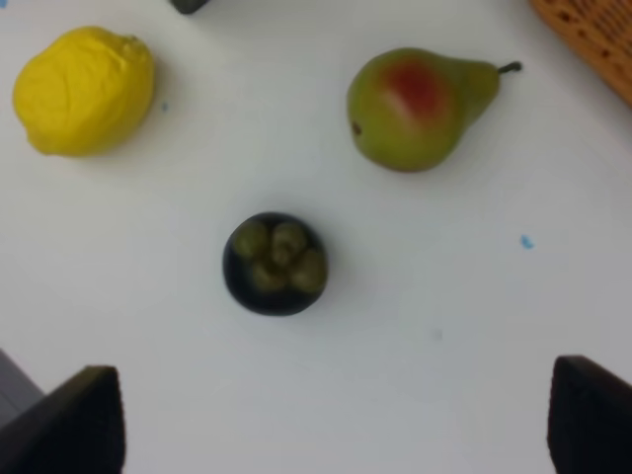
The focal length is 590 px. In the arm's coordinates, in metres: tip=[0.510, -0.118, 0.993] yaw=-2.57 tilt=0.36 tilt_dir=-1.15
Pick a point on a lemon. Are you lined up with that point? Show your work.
Lemon: at (84, 93)
Where the gripper would land: (302, 283)
Gap right in the picture ≈ -0.117 m
Gap up in the picture ≈ 0.103 m
Picture right, in the arm's axes = (cos(yaw), sin(yaw)) = (cos(-2.57), sin(-2.57)) = (-0.841, -0.541)
Picture up, in the arm's axes = (-sin(yaw), cos(yaw)) = (0.541, -0.841)
Move = gap right × picture right + gap up × picture up = -0.117 × (-0.841, -0.541) + 0.103 × (0.541, -0.841) = (0.154, -0.023) m
New position = tip + move = (0.510, -0.118) + (0.154, -0.023) = (0.664, -0.141) m
Distance to move = √(0.154² + (-0.023)²) = 0.156 m
Lined up (within 0.02 m)? 0.156 ≥ 0.02, so no
